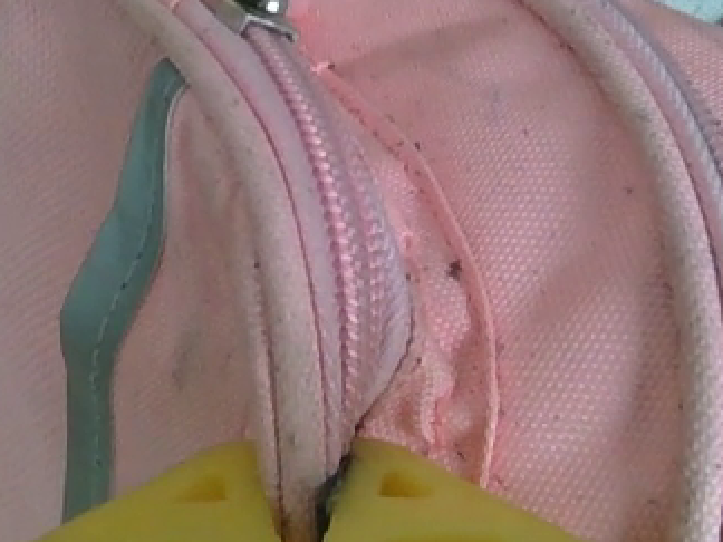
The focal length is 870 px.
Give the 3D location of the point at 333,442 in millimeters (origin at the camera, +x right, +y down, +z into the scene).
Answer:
(-3, 16, 84)

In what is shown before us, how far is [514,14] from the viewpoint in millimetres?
127

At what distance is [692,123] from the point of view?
0.368 feet

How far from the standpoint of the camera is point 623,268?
110 millimetres

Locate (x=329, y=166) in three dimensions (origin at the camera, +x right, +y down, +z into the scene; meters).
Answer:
(-0.004, -0.011, 0.094)

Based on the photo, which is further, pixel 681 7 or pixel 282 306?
pixel 681 7

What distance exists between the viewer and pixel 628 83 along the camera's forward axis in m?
0.115

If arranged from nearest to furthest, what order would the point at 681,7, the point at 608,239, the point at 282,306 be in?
the point at 282,306 → the point at 608,239 → the point at 681,7

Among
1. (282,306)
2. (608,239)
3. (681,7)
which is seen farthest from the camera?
(681,7)

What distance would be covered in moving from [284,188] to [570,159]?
0.147ft

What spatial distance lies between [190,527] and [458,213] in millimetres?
59

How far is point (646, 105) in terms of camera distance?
0.374 feet

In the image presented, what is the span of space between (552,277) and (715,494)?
3.0cm

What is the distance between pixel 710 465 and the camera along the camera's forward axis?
0.099 meters

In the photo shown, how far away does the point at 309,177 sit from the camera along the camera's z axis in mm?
93

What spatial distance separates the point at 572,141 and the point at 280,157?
0.045m

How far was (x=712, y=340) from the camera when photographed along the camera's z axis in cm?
10.2

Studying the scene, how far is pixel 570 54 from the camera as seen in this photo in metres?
0.122

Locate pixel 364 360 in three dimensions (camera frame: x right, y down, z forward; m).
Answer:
(0.000, 0.009, 0.090)

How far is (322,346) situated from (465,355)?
0.030m
